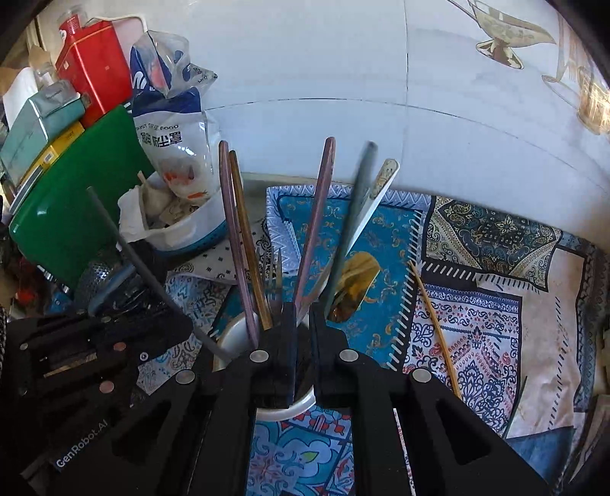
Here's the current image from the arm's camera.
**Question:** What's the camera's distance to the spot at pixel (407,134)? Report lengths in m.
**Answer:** 0.224 m

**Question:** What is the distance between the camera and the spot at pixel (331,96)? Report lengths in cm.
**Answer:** 22.3 cm

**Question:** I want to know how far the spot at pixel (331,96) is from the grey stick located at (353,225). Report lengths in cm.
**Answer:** 19.3 cm

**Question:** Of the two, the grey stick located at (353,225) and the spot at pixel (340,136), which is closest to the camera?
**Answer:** The grey stick located at (353,225)

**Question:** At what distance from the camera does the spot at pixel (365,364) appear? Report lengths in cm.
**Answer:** 7.4 cm

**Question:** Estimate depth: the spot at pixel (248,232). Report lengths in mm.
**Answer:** 153 mm

